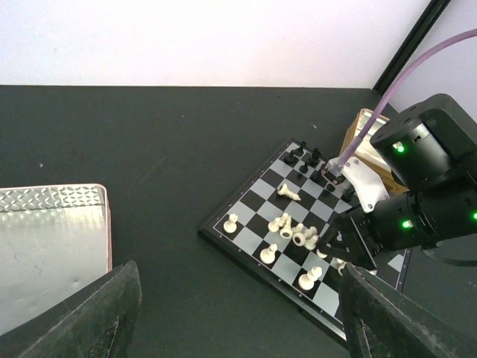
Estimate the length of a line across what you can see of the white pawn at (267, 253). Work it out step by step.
True size ≈ 2.5 cm
Opposite edges: (265, 263), (270, 245)
Size in pixels = √((270 − 265)² + (263 − 245)²) = 19 px
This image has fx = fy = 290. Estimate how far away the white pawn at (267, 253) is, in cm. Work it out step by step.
Distance from the camera = focal length × true size ÷ size in pixels = 290 × 2.5 ÷ 19 = 38.2 cm
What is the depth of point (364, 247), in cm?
30.2
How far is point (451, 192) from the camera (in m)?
0.25
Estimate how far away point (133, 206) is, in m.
0.41
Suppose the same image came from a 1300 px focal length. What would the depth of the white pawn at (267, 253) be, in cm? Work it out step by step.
Distance from the camera = focal length × true size ÷ size in pixels = 1300 × 2.5 ÷ 19 = 171.1 cm
